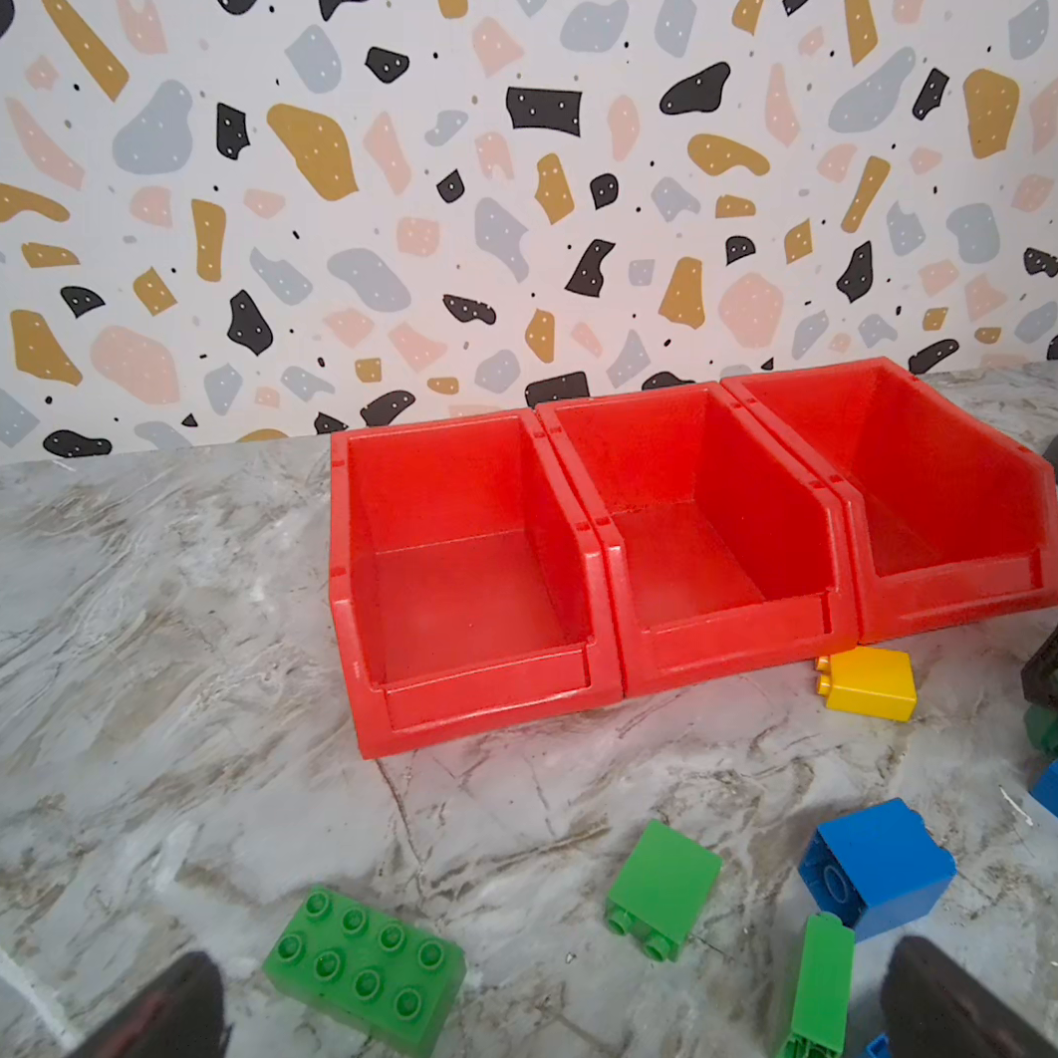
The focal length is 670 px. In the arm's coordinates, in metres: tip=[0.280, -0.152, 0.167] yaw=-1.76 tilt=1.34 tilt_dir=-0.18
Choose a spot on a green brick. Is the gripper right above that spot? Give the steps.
Green brick: pixel (354, 963)
Spot straight below the gripper: below the image
Error right in the image ~ -0.068 m
Error up in the image ~ 0.067 m
Image right, in the arm's axes = (cos(yaw), sin(yaw)) = (cos(-1.76), sin(-1.76)) = (-0.188, -0.982)
Image up, in the arm's axes = (-sin(yaw), cos(yaw)) = (0.982, -0.188)
Move = error right * image right + error up * image up = -0.068 * (-0.188, -0.982) + 0.067 * (0.982, -0.188) = (0.079, 0.054) m
New position = tip + move = (0.280, -0.152) + (0.079, 0.054) = (0.359, -0.098) m
Distance to move = sqrt(0.079**2 + 0.054**2) = 0.096 m
Lined up (within 0.02 m)? 0.096 >= 0.02, so no
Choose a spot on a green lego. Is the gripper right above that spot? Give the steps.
Green lego: pixel (665, 881)
Spot straight below the gripper: below the image
Error right in the image ~ 0.046 m
Error up in the image ~ 0.095 m
Image right, in the arm's axes = (cos(yaw), sin(yaw)) = (cos(-1.76), sin(-1.76)) = (-0.188, -0.982)
Image up, in the arm's axes = (-sin(yaw), cos(yaw)) = (0.982, -0.188)
Move = error right * image right + error up * image up = 0.046 * (-0.188, -0.982) + 0.095 * (0.982, -0.188) = (0.085, -0.063) m
New position = tip + move = (0.280, -0.152) + (0.085, -0.063) = (0.365, -0.215) m
Distance to move = sqrt(0.085**2 + (-0.063)**2) = 0.106 m
Lined up (within 0.02 m)? 0.106 >= 0.02, so no
